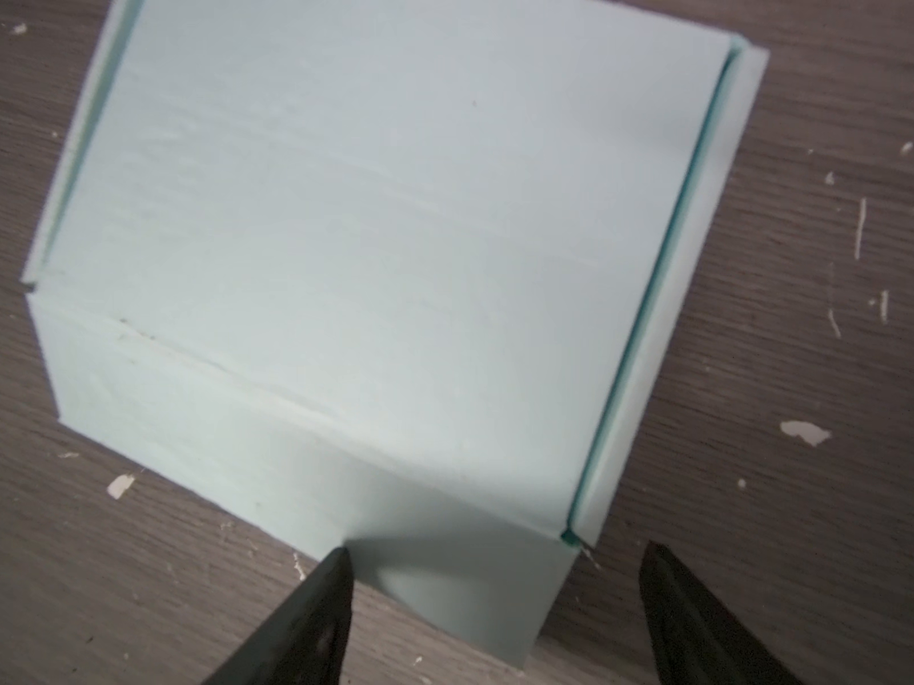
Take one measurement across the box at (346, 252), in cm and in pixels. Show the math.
Actual span ≈ 15.4 cm
Opposite edges: (63, 153), (660, 362)
Span in the image = sqrt((660 - 63)^2 + (362 - 153)^2) = 633 px
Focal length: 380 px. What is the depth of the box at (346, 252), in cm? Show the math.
Depth = focal length * actual span / span in the image = 380 * 15.4 / 633 = 9.2 cm
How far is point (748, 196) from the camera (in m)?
0.115
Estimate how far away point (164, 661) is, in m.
0.134
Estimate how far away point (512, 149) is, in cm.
8.3
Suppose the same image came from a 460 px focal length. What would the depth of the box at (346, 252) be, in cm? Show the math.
Depth = focal length * actual span / span in the image = 460 * 15.4 / 633 = 11.2 cm
